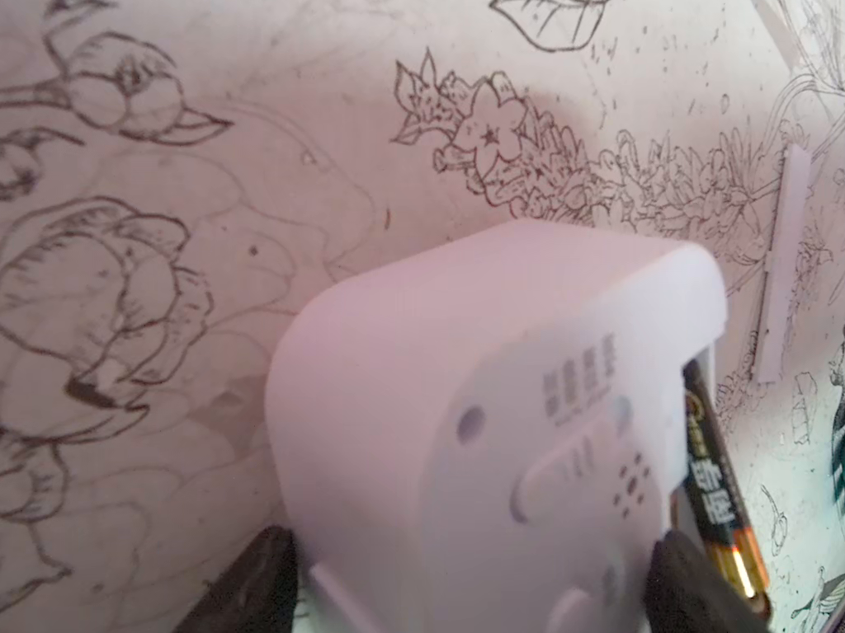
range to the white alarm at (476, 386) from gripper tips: 1.8 inches.
